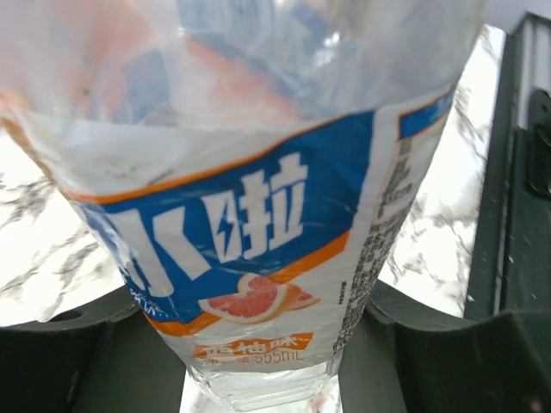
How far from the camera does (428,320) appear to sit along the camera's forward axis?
0.07m

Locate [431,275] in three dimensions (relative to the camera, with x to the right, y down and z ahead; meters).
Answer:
(0.140, 0.059, 0.304)

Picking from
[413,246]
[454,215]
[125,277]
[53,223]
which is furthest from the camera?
[454,215]

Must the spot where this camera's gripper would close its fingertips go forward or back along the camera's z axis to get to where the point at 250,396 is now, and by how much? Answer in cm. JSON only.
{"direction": "back", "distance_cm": 3.4}

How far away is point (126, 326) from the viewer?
7.3 cm

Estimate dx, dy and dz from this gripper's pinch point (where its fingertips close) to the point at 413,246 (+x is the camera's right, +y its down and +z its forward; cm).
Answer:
(13.5, 1.5, 16.8)

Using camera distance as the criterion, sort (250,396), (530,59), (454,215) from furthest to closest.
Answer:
(530,59) → (454,215) → (250,396)

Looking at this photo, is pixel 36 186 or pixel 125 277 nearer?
pixel 125 277

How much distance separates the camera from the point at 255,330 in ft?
0.25

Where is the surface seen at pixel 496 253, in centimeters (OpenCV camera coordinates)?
(22.0, 4.3, 33.6)

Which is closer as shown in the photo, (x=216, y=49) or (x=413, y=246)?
(x=216, y=49)

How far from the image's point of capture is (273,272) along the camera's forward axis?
61 millimetres

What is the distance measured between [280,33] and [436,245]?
323mm

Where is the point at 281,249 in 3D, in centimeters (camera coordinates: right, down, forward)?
(0.1, 0.7, 5.7)

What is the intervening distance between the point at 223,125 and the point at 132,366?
64 mm

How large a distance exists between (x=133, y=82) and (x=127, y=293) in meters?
0.07

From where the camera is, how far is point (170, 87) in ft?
0.14

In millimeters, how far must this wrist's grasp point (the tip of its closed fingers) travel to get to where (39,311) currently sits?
201

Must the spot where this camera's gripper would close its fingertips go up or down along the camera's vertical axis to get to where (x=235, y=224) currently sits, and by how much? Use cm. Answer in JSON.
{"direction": "up", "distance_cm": 1.7}

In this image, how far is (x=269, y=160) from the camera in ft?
0.15

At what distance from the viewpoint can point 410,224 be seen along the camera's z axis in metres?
0.33

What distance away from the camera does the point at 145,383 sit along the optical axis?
84 millimetres

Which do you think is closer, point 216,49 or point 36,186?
point 216,49

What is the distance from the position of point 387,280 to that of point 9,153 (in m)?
0.36

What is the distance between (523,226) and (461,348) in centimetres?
38.5

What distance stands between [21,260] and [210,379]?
0.24m

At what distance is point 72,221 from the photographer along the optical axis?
283 mm
